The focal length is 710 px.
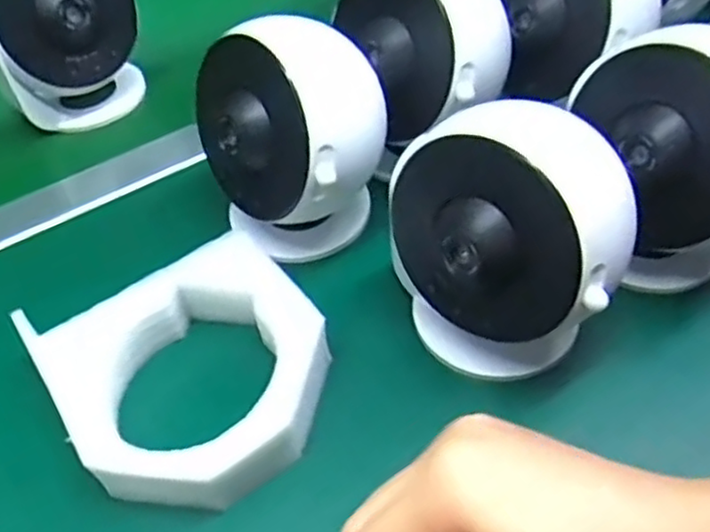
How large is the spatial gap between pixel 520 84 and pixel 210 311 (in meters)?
0.223

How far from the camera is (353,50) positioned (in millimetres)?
376

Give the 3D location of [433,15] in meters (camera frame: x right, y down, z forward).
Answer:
(0.042, -0.133, 0.375)

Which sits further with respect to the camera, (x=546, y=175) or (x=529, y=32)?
(x=529, y=32)

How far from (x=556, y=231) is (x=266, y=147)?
0.156 metres

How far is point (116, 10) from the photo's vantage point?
49.8cm

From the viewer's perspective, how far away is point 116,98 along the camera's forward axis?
54.2cm

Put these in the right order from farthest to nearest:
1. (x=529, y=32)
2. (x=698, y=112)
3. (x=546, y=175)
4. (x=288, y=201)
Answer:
(x=529, y=32) > (x=288, y=201) > (x=698, y=112) > (x=546, y=175)

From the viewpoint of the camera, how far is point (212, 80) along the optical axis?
1.250ft

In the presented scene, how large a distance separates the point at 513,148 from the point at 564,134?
0.096 ft

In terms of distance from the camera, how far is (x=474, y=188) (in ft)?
0.984

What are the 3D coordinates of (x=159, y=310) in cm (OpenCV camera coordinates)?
(-10.1, 2.3, 36.6)

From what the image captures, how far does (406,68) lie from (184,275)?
0.540 ft

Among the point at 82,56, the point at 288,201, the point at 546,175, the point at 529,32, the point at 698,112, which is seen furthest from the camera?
the point at 82,56

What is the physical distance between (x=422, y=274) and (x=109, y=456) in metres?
0.161

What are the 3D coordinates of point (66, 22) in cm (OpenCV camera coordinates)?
(-19.2, -16.2, 47.1)

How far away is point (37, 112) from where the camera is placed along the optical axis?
507 millimetres

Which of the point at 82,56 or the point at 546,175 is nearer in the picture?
the point at 546,175

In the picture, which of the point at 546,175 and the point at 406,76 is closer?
the point at 546,175

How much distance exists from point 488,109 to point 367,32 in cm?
12.8

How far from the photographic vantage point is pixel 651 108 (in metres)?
0.335

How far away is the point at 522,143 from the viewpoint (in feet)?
0.936

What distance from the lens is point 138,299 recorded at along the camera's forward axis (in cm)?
36.5
